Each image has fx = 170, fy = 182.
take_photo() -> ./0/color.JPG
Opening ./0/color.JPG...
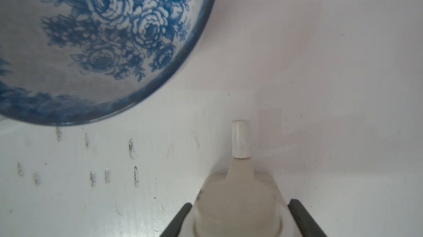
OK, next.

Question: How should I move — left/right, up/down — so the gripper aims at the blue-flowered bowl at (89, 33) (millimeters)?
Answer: 81 millimetres left, then 81 millimetres up

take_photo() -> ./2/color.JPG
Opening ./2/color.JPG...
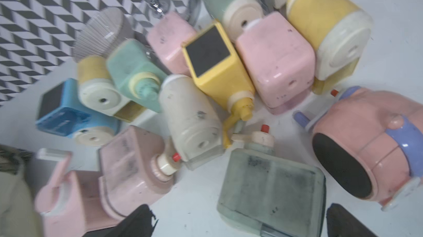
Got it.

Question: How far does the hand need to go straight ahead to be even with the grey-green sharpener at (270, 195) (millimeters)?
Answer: Approx. 34 millimetres

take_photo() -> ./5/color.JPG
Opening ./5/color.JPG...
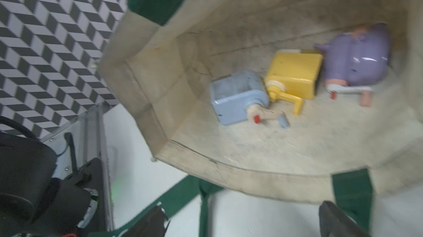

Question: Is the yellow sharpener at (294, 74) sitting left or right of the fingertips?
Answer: Right

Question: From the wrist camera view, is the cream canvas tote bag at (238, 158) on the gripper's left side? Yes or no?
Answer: No

